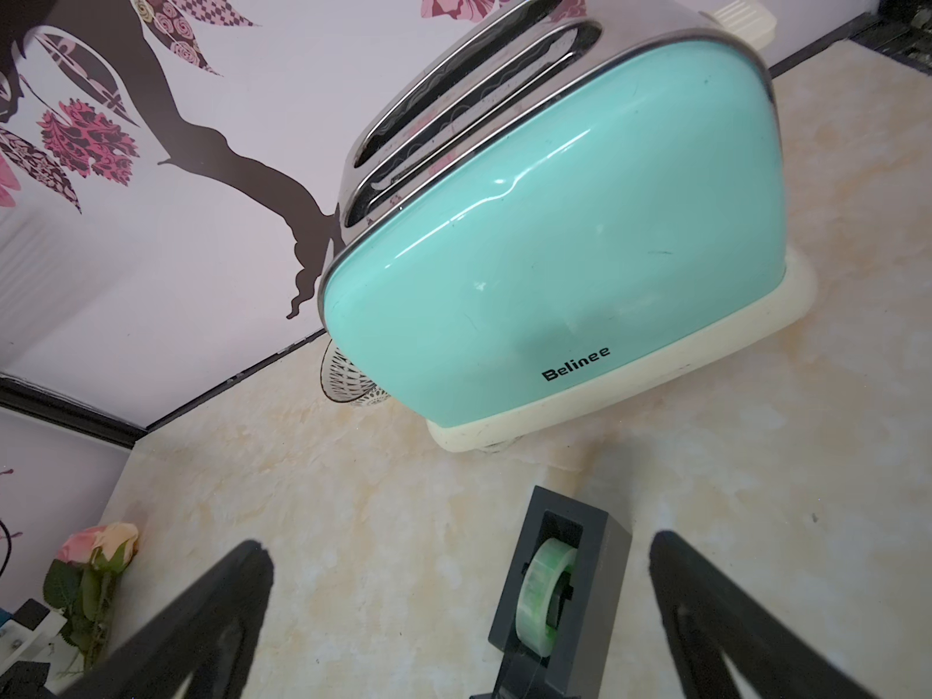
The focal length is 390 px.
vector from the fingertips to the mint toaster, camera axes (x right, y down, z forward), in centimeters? [5.4, -8.8, 9.9]
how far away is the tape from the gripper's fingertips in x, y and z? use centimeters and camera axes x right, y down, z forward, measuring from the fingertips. [4.7, 5.6, 10.2]
